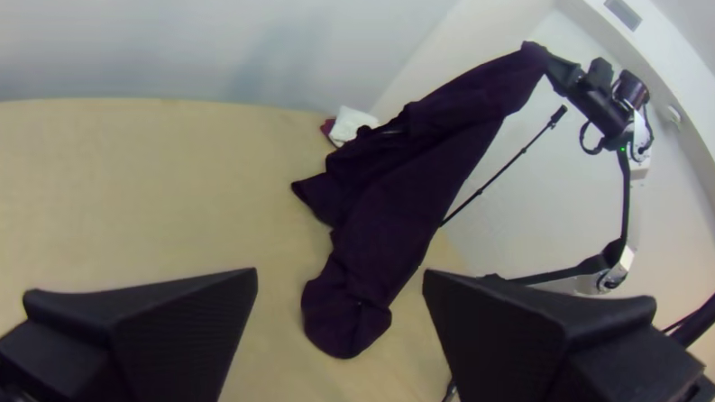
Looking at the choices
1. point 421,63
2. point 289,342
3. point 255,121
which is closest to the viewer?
point 289,342

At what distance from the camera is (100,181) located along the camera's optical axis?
327mm

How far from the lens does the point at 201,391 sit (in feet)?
0.21

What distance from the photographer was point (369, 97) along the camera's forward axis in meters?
1.26

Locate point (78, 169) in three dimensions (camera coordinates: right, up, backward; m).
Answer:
(-0.392, 0.043, -0.307)

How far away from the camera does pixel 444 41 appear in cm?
120.4

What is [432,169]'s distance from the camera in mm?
436

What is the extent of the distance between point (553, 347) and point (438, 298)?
0.174ft

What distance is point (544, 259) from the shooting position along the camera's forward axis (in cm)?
170.6

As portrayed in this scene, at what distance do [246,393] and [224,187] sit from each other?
1.077ft

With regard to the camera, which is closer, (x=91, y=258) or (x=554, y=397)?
(x=554, y=397)

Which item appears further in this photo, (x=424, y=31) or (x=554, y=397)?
(x=424, y=31)

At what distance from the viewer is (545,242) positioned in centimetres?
169.8

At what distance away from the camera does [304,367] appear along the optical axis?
36.5cm

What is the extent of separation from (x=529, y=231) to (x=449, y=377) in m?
1.55

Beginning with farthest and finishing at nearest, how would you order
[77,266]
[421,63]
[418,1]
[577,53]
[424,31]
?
[577,53], [421,63], [424,31], [418,1], [77,266]

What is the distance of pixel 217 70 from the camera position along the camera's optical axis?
2.260 ft

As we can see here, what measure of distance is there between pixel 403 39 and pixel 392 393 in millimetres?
1116

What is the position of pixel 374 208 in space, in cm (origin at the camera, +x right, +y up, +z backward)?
(2.7, -1.2, -49.2)

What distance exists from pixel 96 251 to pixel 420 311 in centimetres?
57.1

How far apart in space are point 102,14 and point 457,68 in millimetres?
1567

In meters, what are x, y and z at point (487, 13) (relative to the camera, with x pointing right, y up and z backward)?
(0.639, 0.893, -1.208)

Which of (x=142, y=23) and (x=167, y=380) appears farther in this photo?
(x=142, y=23)
